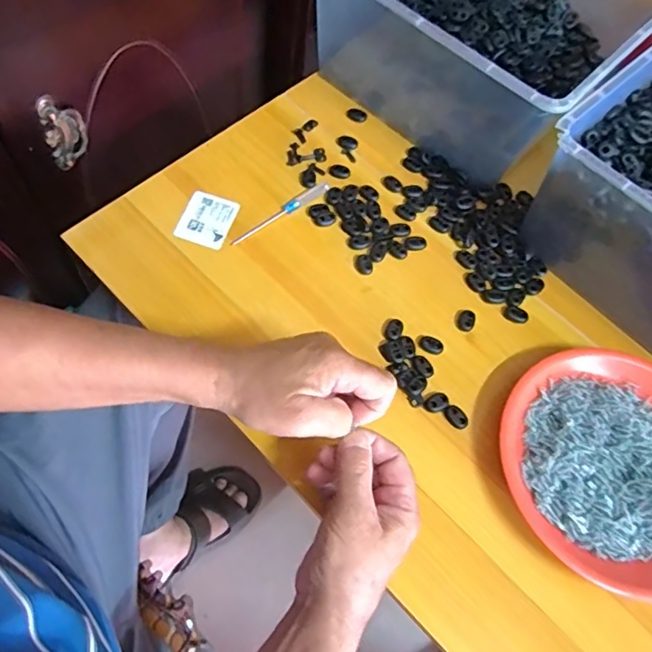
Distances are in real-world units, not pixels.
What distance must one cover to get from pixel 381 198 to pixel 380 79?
161 millimetres

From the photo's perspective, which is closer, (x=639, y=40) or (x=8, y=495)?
(x=8, y=495)

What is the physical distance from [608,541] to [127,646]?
410 mm

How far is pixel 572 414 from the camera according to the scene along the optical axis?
19.14 inches

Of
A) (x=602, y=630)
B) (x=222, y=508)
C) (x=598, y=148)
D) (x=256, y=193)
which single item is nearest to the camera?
(x=602, y=630)

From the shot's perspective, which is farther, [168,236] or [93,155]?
[93,155]

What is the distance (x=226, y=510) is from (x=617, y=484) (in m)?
0.57

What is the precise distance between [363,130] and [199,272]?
0.26 m

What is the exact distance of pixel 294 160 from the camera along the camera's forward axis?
593mm

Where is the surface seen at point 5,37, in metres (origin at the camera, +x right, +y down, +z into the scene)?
(-0.258, -0.232, 0.419)

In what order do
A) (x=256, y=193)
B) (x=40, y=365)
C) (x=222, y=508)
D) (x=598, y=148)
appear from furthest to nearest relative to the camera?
(x=222, y=508), (x=256, y=193), (x=598, y=148), (x=40, y=365)

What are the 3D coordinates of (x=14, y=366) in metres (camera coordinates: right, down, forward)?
(-0.204, 0.026, 0.342)

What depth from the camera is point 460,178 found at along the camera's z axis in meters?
0.60

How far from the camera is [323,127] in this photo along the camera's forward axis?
615mm

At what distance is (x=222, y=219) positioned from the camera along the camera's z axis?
0.55 metres

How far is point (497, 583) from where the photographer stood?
0.45 meters

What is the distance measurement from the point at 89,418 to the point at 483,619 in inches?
15.04

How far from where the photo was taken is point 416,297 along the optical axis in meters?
0.54

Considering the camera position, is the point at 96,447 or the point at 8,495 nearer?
the point at 8,495

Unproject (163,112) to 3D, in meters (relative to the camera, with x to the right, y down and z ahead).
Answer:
(-0.190, -0.248, 0.624)

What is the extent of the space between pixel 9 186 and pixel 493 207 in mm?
507

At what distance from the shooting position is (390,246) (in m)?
0.56

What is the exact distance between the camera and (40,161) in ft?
1.79
